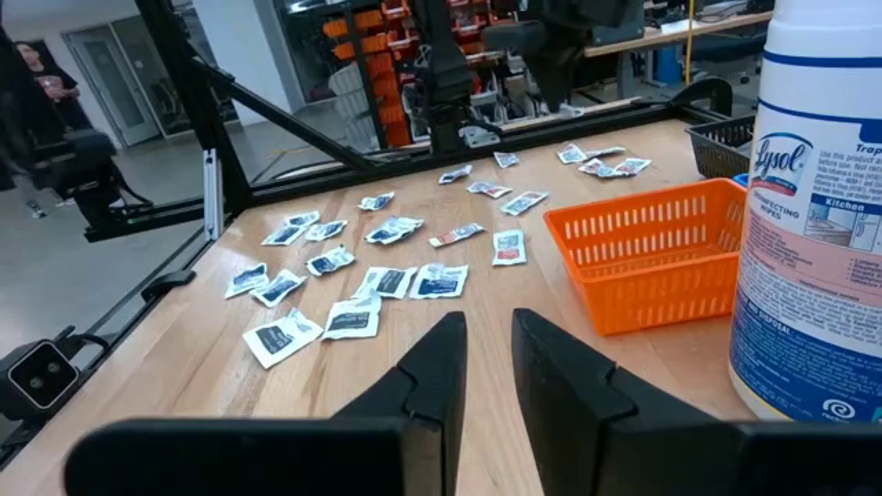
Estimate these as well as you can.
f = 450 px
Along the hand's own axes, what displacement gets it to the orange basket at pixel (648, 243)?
right: 16.5 cm; down: 7.1 cm; forward: 25.8 cm

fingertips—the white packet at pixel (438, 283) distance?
30.6 cm

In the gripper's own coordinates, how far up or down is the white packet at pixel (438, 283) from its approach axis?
down: 11.9 cm

